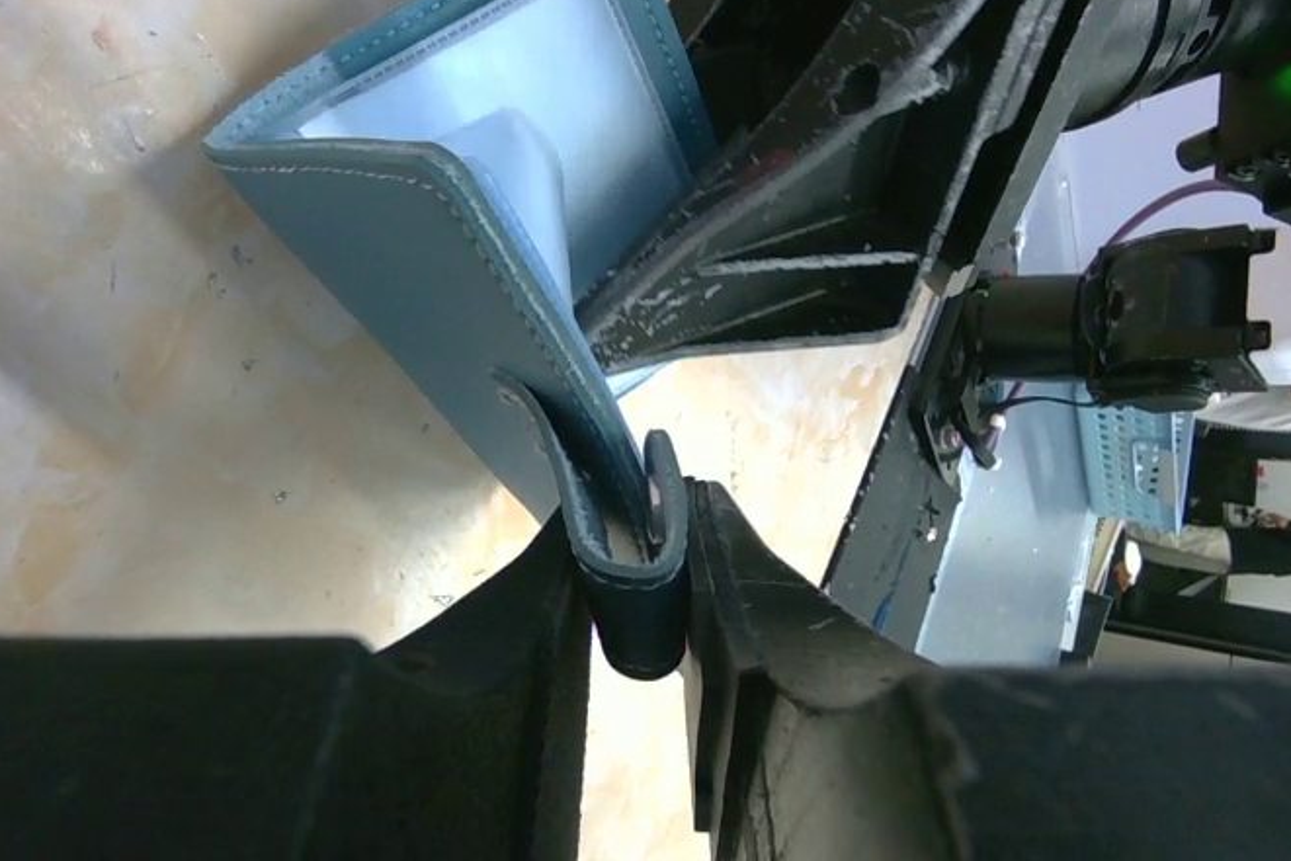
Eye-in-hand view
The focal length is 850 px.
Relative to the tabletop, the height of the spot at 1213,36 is one hundred thirty-five millimetres.
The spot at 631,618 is eighty-five millimetres above the tabletop.
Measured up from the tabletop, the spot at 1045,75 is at one hundred thirteen millimetres.
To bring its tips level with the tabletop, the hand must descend sixty-three millimetres.
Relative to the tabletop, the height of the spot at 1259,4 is one hundred forty-three millimetres.
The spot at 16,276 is zero millimetres above the tabletop.
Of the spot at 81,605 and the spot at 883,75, the spot at 81,605 is lower.
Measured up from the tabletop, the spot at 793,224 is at sixty-eight millimetres.
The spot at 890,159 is eighty-four millimetres above the tabletop.
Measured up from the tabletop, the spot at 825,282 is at sixty-six millimetres.
